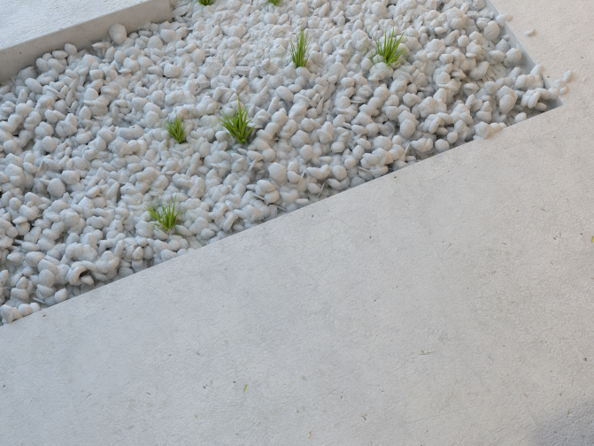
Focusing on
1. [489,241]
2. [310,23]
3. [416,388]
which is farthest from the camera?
[310,23]

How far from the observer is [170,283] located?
182 centimetres

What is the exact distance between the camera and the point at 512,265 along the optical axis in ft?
6.19

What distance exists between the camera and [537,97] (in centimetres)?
208

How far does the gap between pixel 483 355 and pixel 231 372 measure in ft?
1.88

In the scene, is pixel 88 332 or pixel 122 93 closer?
pixel 88 332

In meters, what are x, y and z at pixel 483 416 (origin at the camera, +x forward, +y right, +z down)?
(1.72, 0.41, 0.43)

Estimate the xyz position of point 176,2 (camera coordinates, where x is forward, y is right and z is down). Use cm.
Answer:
(225, -34, -63)

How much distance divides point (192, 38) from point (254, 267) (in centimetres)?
71

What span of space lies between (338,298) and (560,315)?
1.69 feet

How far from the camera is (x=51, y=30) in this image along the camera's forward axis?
2.06m

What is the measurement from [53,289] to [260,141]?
0.63 metres

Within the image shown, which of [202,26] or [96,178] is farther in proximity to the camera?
[202,26]

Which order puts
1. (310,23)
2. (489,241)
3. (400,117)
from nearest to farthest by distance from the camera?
(489,241) → (400,117) → (310,23)

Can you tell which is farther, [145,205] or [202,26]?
[202,26]

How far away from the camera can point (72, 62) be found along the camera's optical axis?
212 centimetres

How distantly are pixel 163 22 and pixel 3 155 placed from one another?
1.94 ft

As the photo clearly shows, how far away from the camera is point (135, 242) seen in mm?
1880

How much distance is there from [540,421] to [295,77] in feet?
3.46

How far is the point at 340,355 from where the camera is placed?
69.4 inches

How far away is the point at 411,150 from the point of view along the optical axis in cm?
208

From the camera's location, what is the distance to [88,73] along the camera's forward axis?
2084 millimetres

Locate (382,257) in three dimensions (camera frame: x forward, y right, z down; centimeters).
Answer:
(188, 20, 8)
